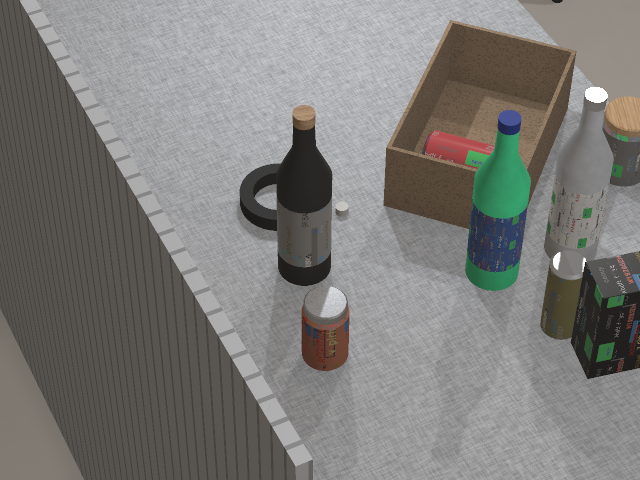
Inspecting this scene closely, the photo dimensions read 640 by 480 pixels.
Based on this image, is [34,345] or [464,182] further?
[34,345]

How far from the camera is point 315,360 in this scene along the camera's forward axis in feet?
7.574

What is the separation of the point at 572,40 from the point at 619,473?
207.0cm

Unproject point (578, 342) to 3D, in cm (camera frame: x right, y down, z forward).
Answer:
(35.1, 13.9, 232.9)

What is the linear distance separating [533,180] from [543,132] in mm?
79

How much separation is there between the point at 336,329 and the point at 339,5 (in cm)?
77.3

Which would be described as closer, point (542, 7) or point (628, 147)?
point (628, 147)

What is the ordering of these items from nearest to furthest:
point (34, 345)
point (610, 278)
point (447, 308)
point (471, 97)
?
1. point (610, 278)
2. point (447, 308)
3. point (471, 97)
4. point (34, 345)

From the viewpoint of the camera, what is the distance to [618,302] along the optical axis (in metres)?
2.211

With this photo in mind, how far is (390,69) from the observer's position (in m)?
2.739

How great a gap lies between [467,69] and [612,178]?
0.302 m

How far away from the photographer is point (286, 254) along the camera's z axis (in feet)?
7.858

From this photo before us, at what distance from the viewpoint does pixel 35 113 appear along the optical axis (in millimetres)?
2456

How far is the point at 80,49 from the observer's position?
2.768 metres

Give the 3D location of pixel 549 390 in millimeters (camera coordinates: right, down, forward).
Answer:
(309, 202, 2308)

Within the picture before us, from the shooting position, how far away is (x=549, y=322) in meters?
2.346

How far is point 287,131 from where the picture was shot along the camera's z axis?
2.642m
